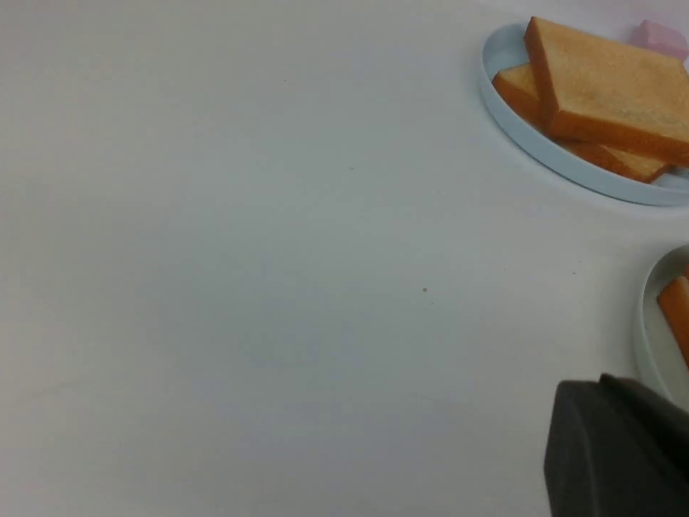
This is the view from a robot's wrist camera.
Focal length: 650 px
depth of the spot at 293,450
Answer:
About 23.4 cm
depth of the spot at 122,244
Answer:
About 27.9 cm
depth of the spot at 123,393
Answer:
About 23.2 cm
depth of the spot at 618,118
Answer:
About 39.5 cm
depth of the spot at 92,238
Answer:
About 27.8 cm
